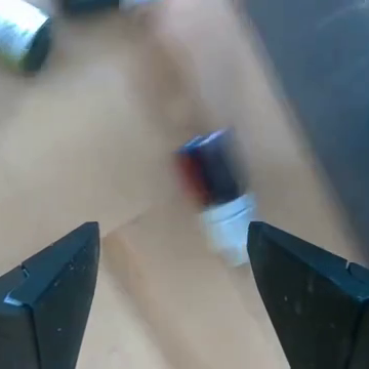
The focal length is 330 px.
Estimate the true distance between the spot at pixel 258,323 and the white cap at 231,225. It's about 5.0cm.
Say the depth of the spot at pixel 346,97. Roughly 14.7cm from the viewpoint.
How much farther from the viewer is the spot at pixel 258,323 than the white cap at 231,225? Something like 2.0cm.
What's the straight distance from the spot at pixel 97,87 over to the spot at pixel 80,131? Looks like 1.8cm.
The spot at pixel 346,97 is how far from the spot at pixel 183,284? Approximately 10.4cm.
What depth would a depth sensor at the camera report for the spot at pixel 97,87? Approximately 12.5cm.
